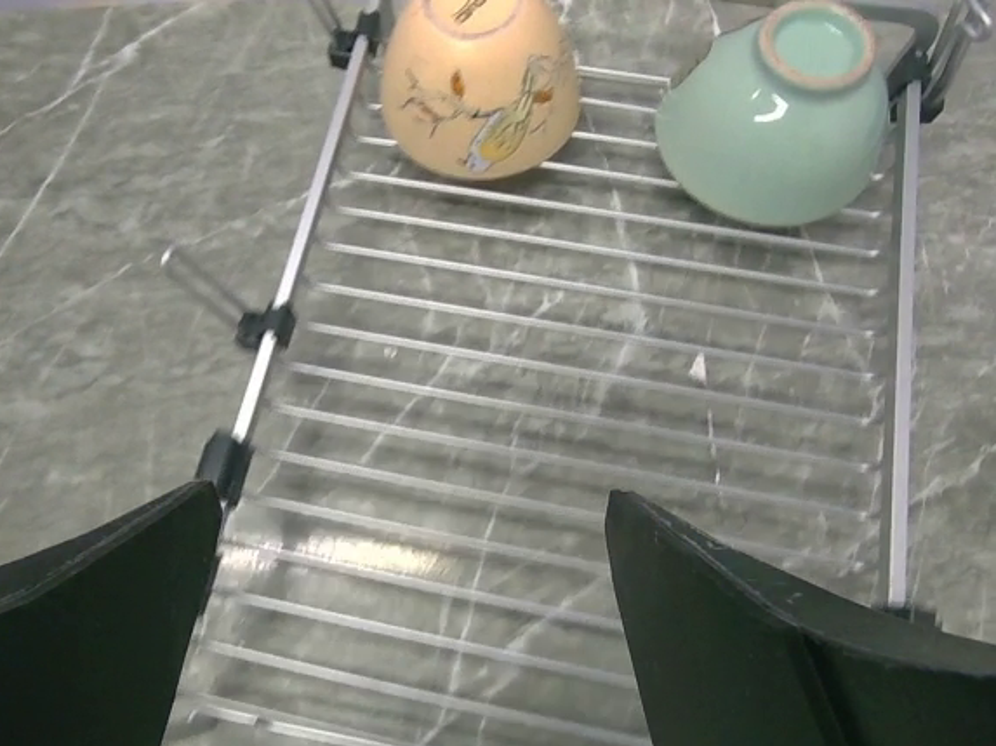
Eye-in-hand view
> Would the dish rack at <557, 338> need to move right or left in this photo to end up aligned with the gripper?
left
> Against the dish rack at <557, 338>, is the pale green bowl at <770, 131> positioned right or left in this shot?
right
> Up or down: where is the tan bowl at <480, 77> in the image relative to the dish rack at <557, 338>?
up
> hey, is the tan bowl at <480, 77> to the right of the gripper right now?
yes
